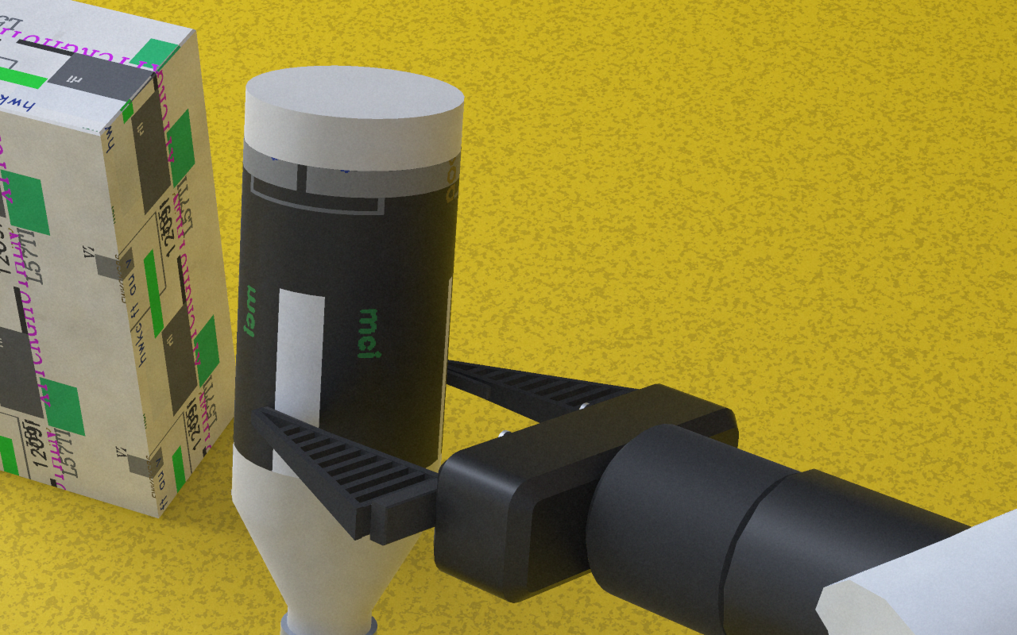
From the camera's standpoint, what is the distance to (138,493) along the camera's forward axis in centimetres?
88.4

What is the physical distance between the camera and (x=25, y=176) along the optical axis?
2.634 ft

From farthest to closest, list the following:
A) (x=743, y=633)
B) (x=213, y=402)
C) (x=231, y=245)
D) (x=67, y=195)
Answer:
(x=231, y=245)
(x=213, y=402)
(x=67, y=195)
(x=743, y=633)

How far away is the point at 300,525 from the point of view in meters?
0.726

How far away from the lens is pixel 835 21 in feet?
3.680

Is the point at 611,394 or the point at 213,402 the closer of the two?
the point at 611,394

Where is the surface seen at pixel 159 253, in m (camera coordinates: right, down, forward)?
(-0.118, -0.022, 0.836)

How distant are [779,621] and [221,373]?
1.134 ft

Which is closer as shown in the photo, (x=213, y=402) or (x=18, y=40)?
(x=18, y=40)

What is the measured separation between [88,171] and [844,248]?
34.1 cm

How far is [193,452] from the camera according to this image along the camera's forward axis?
0.902 metres

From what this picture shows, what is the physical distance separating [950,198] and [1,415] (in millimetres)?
396

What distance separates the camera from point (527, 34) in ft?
3.666

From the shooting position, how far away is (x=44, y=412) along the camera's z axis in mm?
877

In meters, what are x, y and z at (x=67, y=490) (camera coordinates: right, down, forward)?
(-0.160, 0.063, 0.900)

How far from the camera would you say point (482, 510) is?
0.644m
